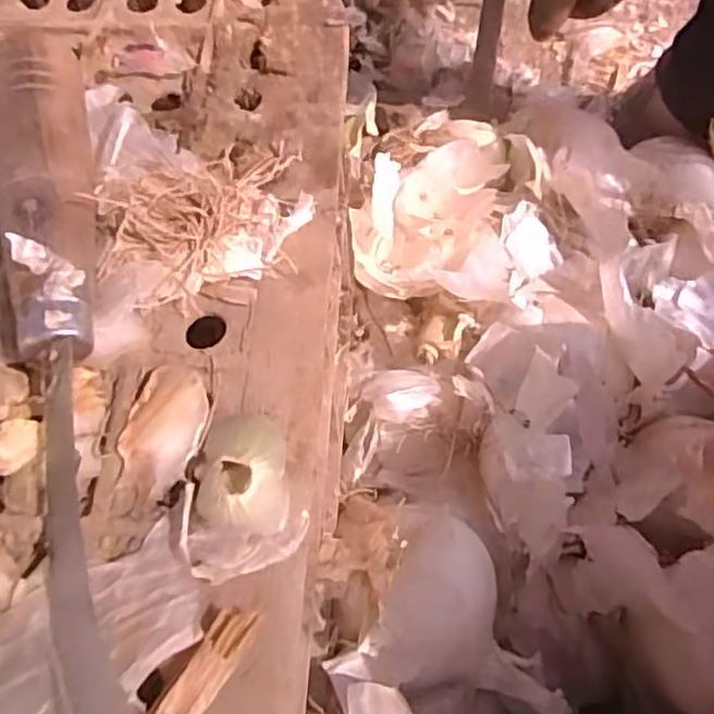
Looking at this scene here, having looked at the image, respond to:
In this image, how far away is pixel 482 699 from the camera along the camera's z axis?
1.024 feet

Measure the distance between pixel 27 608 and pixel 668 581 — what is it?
233mm

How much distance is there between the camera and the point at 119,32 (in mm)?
238

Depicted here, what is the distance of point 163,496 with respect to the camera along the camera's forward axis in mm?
161

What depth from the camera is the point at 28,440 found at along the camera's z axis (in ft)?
0.549

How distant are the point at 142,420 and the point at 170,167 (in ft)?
0.236

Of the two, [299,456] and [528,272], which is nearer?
[299,456]

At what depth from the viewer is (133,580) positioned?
14.6cm

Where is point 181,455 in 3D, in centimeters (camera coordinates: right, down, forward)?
(-4.1, 2.3, 16.5)

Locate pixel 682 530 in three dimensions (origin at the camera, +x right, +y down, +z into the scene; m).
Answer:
(0.157, 0.084, 0.340)

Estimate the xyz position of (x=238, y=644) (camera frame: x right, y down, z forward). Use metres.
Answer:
(-0.023, 0.057, 0.139)

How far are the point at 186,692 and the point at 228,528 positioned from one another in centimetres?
3.2

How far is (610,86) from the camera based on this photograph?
1.976ft

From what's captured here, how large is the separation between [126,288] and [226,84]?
0.088 m

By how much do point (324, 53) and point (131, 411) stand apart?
13.4cm

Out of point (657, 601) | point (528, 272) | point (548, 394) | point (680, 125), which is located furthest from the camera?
point (680, 125)

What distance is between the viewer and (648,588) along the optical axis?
0.280 meters

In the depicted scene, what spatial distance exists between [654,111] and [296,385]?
473 mm

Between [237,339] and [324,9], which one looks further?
[324,9]

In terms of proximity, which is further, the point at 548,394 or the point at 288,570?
the point at 548,394

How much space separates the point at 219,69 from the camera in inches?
9.09

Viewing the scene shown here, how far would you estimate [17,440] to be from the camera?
16.7 centimetres

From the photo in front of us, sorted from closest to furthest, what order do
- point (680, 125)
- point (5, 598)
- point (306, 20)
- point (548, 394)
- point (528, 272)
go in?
point (5, 598)
point (306, 20)
point (548, 394)
point (528, 272)
point (680, 125)
